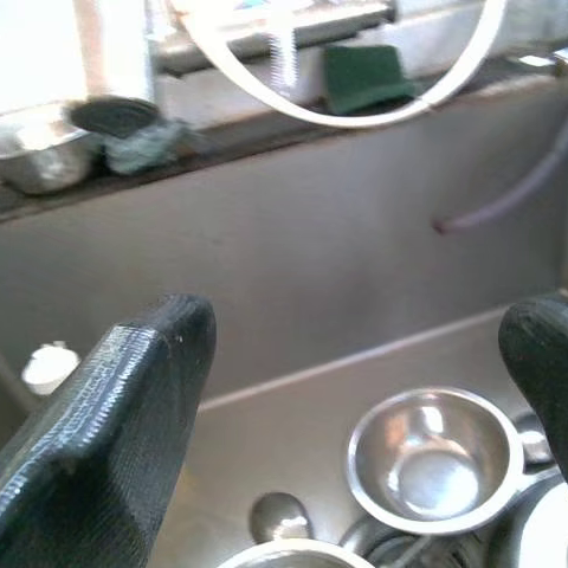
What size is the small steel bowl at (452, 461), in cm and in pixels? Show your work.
Actual size ≈ 12.1 cm
Opposite edges: (347, 461), (523, 461)
Size in the image = 523 - 347 = 176 px
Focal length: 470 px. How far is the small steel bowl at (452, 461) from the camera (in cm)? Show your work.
Distance = focal length * actual size / size in the image = 470 * 12.1 / 176 = 32.3 cm
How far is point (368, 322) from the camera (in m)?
0.440
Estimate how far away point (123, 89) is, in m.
0.120
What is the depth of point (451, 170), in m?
0.381
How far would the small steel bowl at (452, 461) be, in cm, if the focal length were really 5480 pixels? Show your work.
Distance = focal length * actual size / size in the image = 5480 * 12.1 / 176 = 376.8 cm
